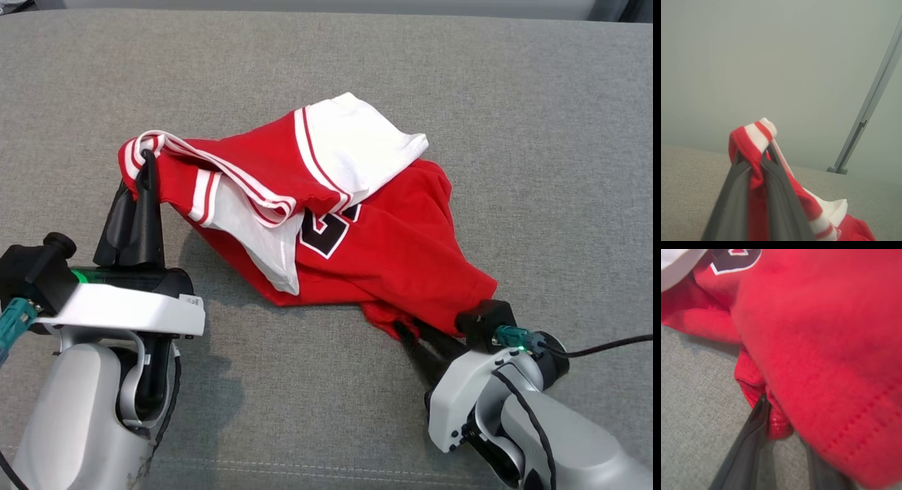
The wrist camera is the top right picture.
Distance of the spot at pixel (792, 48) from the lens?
The depth is 631 mm.
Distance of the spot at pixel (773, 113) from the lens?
The depth is 696 mm.
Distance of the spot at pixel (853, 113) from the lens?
The depth is 777 mm.
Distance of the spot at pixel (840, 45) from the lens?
The depth is 667 mm.
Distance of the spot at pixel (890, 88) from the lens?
The depth is 772 mm.
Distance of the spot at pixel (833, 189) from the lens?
The depth is 407 mm.
